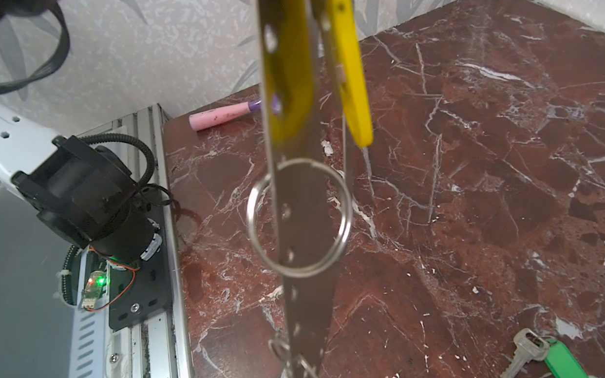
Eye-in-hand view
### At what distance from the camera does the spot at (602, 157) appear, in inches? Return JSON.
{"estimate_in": 14.6}

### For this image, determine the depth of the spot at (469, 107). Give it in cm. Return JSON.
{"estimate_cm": 47.2}

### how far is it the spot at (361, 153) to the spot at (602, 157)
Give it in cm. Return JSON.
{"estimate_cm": 28.5}

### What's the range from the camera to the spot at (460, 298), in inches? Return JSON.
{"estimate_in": 12.3}

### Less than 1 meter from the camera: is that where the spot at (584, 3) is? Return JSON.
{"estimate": true}

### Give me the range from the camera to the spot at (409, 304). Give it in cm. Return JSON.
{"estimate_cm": 31.9}

